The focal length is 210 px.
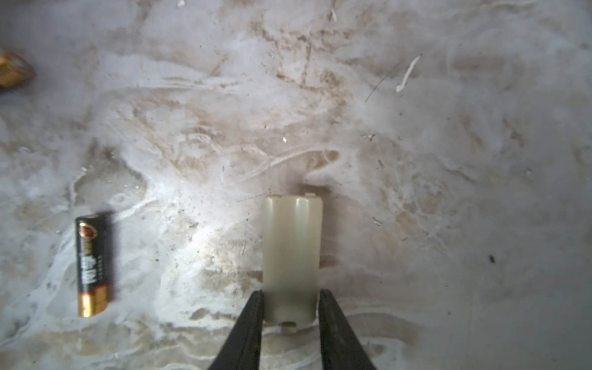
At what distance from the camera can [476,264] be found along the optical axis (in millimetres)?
103

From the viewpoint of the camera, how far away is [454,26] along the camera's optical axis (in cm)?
9.8

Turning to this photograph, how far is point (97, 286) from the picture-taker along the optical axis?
97mm

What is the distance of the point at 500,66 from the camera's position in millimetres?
98

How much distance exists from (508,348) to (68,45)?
0.256 metres

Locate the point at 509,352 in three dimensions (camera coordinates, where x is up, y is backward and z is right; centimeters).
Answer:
(-8.1, -10.5, 11.0)

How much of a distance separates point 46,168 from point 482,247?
0.217 meters

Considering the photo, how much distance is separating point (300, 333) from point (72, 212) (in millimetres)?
126

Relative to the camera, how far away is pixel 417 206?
10.2cm

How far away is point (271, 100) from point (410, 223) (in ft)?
0.288

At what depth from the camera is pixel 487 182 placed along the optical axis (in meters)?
0.101

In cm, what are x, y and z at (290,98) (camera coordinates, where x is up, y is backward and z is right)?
(3.7, -9.9, 0.0)

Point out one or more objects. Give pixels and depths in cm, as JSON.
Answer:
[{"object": "pale battery cover", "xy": [291, 244], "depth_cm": 8.6}]

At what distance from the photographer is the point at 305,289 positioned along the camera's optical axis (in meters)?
0.088

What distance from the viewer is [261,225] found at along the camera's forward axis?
0.102 metres
